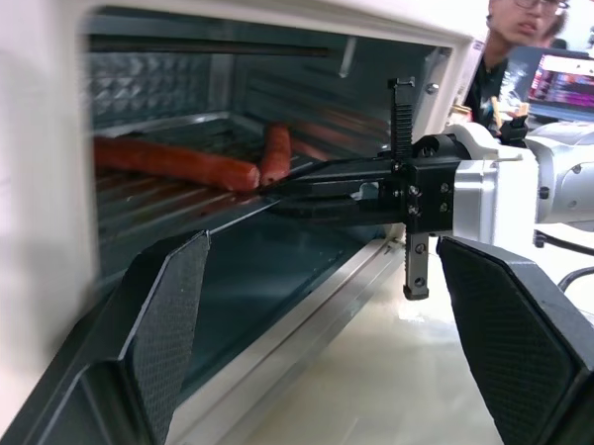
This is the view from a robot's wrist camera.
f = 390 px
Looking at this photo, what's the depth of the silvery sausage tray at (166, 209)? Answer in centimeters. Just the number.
26.8
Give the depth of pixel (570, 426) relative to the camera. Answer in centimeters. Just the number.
6.0
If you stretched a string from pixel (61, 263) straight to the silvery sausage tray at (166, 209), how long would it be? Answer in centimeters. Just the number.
19.0
